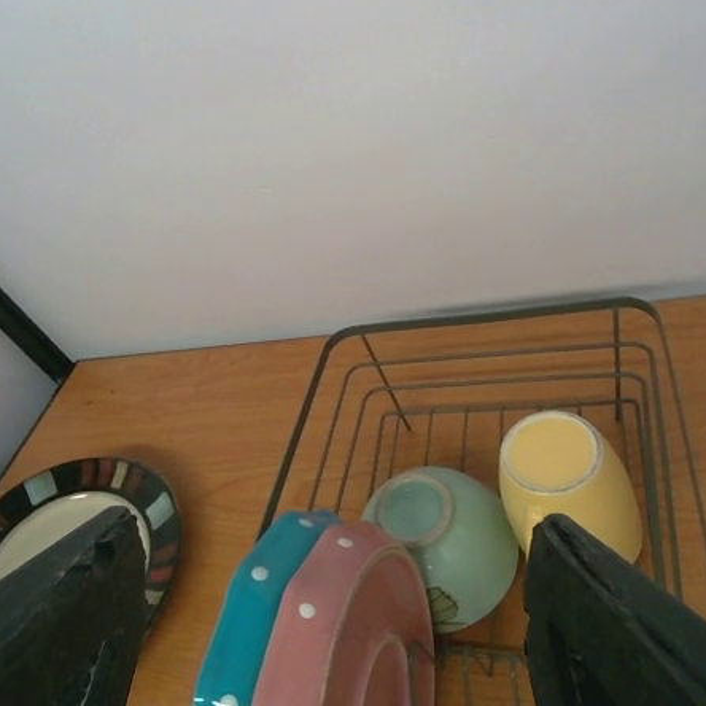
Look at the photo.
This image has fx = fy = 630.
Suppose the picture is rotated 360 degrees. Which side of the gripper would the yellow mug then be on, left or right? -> Right.
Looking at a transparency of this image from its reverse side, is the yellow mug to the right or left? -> Left.
